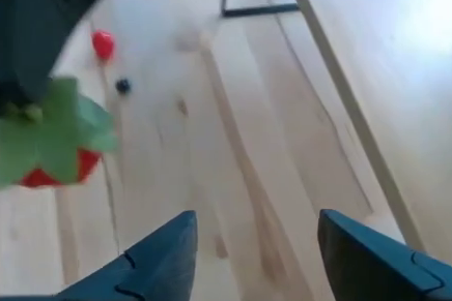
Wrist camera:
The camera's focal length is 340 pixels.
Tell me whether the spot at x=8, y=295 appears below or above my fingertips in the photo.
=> below
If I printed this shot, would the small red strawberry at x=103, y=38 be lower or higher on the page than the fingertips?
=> higher
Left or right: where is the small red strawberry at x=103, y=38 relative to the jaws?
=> left
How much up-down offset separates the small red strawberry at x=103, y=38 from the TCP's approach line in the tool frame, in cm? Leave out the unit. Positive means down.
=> -6.3
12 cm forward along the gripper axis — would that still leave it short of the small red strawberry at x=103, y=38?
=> yes
